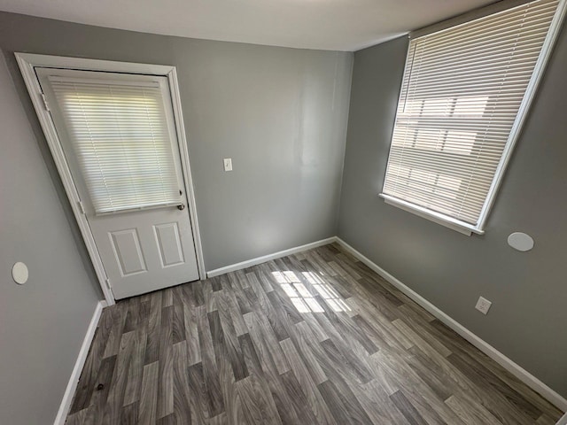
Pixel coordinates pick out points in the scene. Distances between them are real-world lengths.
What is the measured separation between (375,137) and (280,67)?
1.13 meters

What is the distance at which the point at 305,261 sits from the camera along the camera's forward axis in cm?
281

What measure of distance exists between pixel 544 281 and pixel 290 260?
2083mm

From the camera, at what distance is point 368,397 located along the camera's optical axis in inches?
57.6

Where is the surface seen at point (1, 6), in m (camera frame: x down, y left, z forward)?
(-1.13, 1.54, 1.26)

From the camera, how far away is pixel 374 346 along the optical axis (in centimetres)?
178

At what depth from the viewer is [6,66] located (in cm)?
139

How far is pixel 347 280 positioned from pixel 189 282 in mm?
1703

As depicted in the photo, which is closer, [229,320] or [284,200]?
[229,320]

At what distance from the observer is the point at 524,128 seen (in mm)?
1332

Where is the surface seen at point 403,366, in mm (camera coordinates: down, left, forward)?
(1097, -857, 1639)

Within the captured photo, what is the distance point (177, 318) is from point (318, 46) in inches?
109

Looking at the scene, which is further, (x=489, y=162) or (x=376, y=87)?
(x=376, y=87)

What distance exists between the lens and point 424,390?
1.49 m

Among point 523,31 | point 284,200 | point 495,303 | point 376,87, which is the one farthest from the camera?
point 284,200

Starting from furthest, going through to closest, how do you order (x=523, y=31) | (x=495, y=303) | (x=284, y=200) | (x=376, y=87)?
(x=284, y=200) → (x=376, y=87) → (x=495, y=303) → (x=523, y=31)

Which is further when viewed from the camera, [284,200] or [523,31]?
[284,200]

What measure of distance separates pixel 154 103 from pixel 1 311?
5.01ft

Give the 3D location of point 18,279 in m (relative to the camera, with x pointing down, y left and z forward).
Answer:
(0.35, 1.37, 1.19)

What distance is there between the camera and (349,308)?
2.13 m

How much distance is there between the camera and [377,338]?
1844 millimetres

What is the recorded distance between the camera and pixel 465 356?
1.71m

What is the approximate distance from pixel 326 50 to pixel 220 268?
2504mm
